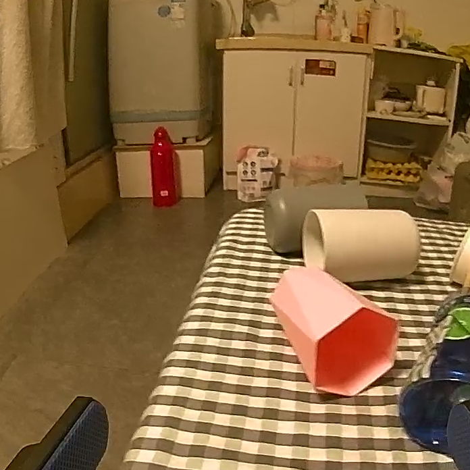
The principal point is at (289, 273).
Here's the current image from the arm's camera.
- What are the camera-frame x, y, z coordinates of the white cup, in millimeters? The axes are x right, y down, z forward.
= (76, -33, 358)
